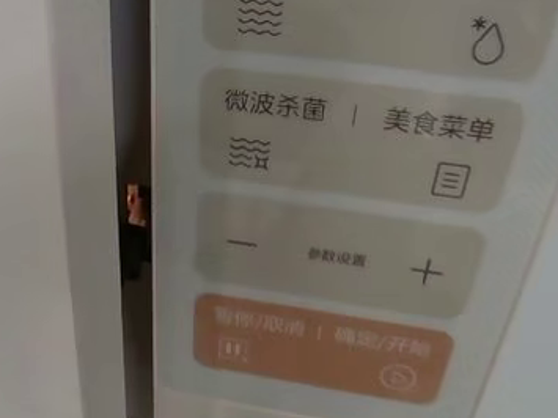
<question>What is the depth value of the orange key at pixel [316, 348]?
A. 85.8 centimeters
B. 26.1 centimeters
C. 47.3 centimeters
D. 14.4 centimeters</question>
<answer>D.</answer>
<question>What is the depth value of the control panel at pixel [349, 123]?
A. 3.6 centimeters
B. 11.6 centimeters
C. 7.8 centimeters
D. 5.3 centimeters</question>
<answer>B.</answer>
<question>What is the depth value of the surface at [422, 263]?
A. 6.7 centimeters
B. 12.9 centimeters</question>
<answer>B.</answer>
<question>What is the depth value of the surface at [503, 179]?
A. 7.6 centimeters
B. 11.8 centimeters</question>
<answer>B.</answer>
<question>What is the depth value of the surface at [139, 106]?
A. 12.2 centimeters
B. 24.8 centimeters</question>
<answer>A.</answer>
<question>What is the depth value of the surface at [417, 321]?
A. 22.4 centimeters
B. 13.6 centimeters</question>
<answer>B.</answer>
